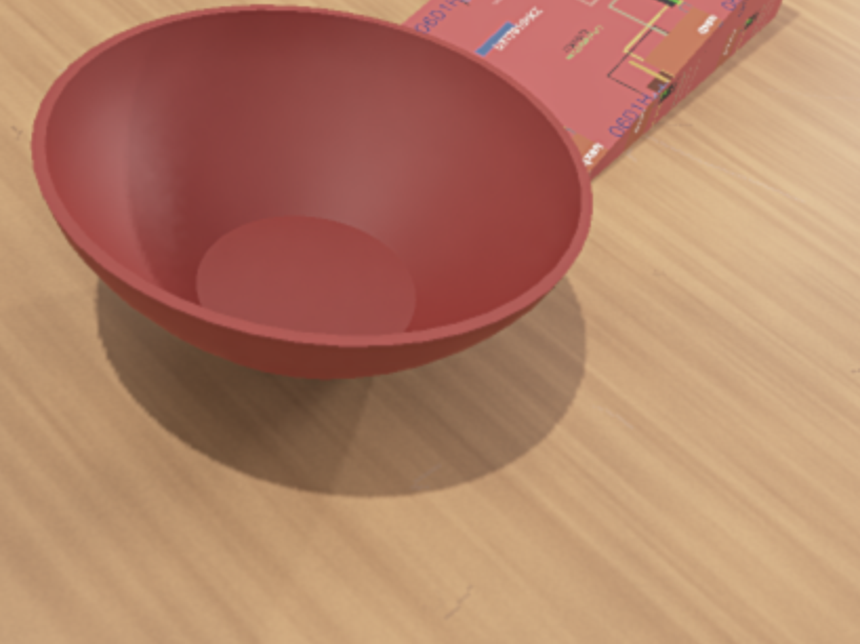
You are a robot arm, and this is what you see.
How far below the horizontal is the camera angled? Approximately 43°.
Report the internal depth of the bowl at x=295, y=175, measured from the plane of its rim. Approximately 3.0 cm.
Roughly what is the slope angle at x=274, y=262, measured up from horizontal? Approximately 0°.
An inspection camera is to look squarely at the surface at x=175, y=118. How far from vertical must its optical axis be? Approximately 52°.
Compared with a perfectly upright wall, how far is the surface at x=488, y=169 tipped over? Approximately 36°.
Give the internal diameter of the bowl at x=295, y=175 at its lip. Approximately 8.3 cm.
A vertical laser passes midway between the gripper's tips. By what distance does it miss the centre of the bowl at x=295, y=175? Approximately 7.8 cm.
